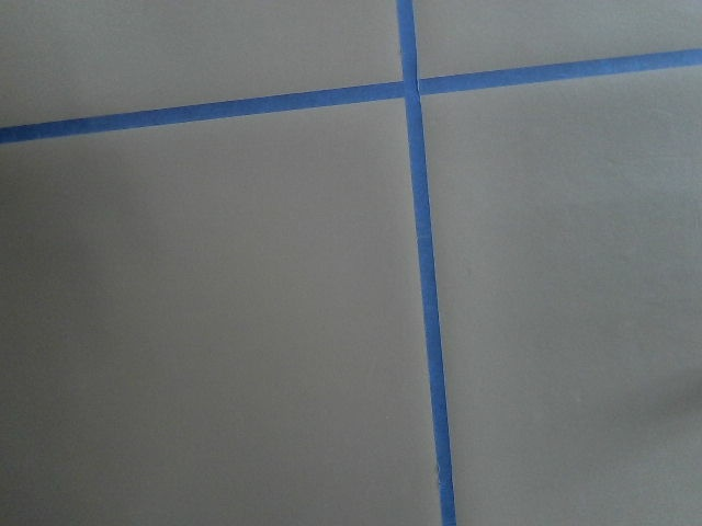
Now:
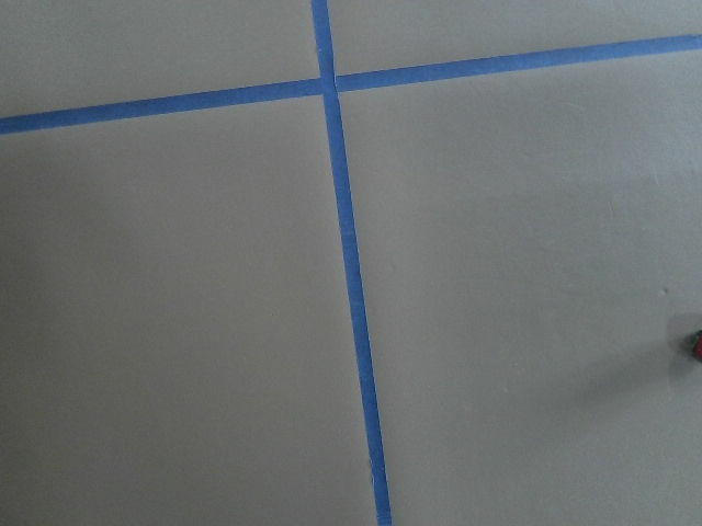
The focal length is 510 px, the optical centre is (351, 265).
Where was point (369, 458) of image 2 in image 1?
[436, 463]
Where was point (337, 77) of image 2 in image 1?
[419, 80]
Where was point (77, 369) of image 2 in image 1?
[154, 362]
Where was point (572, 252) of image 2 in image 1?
[654, 262]
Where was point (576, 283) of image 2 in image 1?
[657, 294]
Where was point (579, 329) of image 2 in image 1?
[658, 341]
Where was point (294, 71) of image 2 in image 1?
[377, 74]
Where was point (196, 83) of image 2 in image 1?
[280, 85]
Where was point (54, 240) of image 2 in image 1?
[137, 236]
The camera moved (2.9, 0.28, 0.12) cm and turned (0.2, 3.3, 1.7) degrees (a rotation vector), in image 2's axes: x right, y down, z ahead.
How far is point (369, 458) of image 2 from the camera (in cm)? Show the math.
Same point in image 1: (436, 463)
Lens distortion: small
With the camera's turn undone = (436, 463) rotated by (-0.2, -3.3, -1.7) degrees = (412, 461)
Disparity in x = 412 - 369 = 43 px
Pixels from centre = 412 - 351 = 61 px
Depth = (focal length × move right - pixels from centre × move ahead) / disparity = (510 × 2.9 - 61 × 0.12) / 43 = (1479 - 7.32) / 43 = 1471.68 / 43 = 34.2 cm
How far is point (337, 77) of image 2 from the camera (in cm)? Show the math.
Same point in image 1: (419, 80)
Lens distortion: small
With the camera's turn undone = (419, 80) rotated by (-0.2, -3.3, -1.7) degrees = (384, 82)
Disparity in x = 384 - 337 = 47 px
Pixels from centre = 384 - 351 = 33 px
Depth = (focal length × move right - pixels from centre × move ahead) / disparity = (510 × 2.9 - 33 × 0.12) / 47 = (1479 - 3.96) / 47 = 1475.04 / 47 = 31.4 cm
